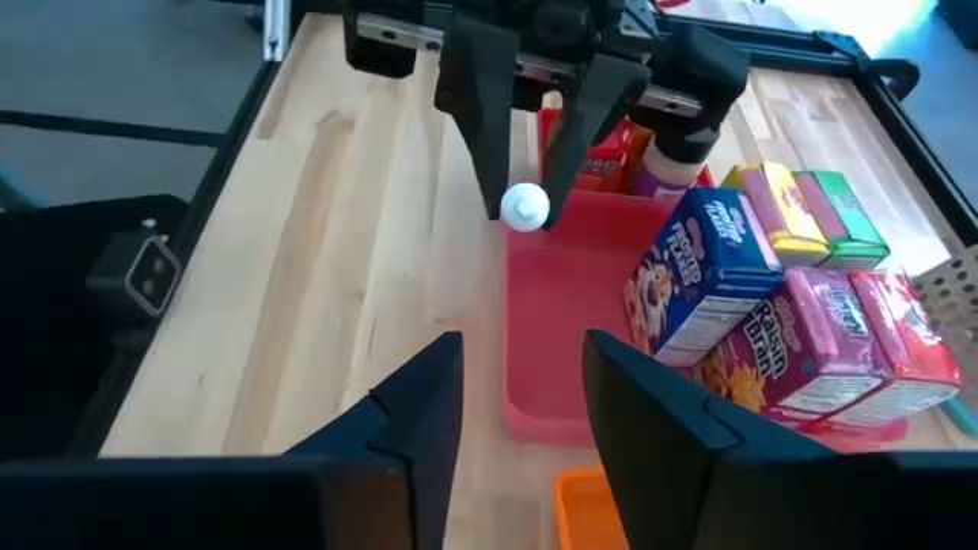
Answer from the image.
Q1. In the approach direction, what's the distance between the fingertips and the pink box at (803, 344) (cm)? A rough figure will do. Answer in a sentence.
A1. Ignoring sideways offset, the pink box at (803, 344) is ahead of the fingertips along the gripper's axis by 14 cm.

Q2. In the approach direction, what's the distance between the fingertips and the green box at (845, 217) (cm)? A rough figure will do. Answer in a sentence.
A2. Ignoring sideways offset, the green box at (845, 217) is ahead of the fingertips along the gripper's axis by 21 cm.

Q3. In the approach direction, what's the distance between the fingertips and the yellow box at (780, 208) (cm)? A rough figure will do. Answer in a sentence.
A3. Ignoring sideways offset, the yellow box at (780, 208) is ahead of the fingertips along the gripper's axis by 21 cm.

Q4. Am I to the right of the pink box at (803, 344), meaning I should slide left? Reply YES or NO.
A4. NO

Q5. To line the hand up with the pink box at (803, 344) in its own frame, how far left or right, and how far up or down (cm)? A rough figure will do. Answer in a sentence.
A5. To line the gripper up with the pink box at (803, 344) in its own frame, it should move 16 cm to the right and 7 cm down.

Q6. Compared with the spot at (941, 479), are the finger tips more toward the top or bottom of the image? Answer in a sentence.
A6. The finger tips are closer to the top edge than the spot at (941, 479).

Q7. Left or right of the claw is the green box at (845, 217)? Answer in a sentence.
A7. For alignment with the green box at (845, 217), the direction of travel is right.

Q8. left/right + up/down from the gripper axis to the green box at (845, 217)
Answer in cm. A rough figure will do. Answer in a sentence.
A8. Aligning the claw with the green box at (845, 217) in the gripper's own frame takes 22 cm to the right and 2 cm down.

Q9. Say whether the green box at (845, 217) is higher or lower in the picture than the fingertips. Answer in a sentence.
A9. In the picture, the green box at (845, 217) appears higher than the fingertips.

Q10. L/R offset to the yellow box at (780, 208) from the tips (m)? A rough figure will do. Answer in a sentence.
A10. Measured left/right from the fingertips, the yellow box at (780, 208) sits 0.17 m to the right.

